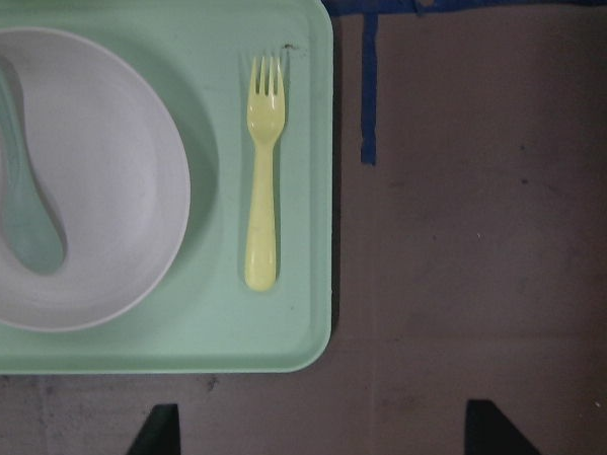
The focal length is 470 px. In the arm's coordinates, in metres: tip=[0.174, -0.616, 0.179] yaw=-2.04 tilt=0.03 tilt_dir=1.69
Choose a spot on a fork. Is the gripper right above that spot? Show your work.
Fork: pixel (266, 103)
Where the gripper would land: (308, 296)
Error right in the image ~ -0.028 m
Error up in the image ~ 0.135 m
Image right, in the arm's axes = (cos(yaw), sin(yaw)) = (cos(-2.04), sin(-2.04)) = (-0.452, -0.892)
Image up, in the arm's axes = (-sin(yaw), cos(yaw)) = (0.892, -0.452)
Move = error right * image right + error up * image up = -0.028 * (-0.452, -0.892) + 0.135 * (0.892, -0.452) = (0.133, -0.036) m
New position = tip + move = (0.174, -0.616) + (0.133, -0.036) = (0.307, -0.652) m
Distance to move = sqrt(0.133**2 + (-0.036)**2) = 0.138 m
Lined up (within 0.02 m)? 0.138 >= 0.02, so no
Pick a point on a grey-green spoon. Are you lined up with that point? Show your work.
Grey-green spoon: pixel (31, 233)
Where the gripper would land: (308, 296)
Error right in the image ~ -0.193 m
Error up in the image ~ 0.050 m
Image right, in the arm's axes = (cos(yaw), sin(yaw)) = (cos(-2.04), sin(-2.04)) = (-0.452, -0.892)
Image up, in the arm's axes = (-sin(yaw), cos(yaw)) = (0.892, -0.452)
Move = error right * image right + error up * image up = -0.193 * (-0.452, -0.892) + 0.050 * (0.892, -0.452) = (0.132, 0.150) m
New position = tip + move = (0.174, -0.616) + (0.132, 0.150) = (0.306, -0.466) m
Distance to move = sqrt(0.132**2 + 0.150**2) = 0.200 m
Lined up (within 0.02 m)? 0.200 >= 0.02, so no
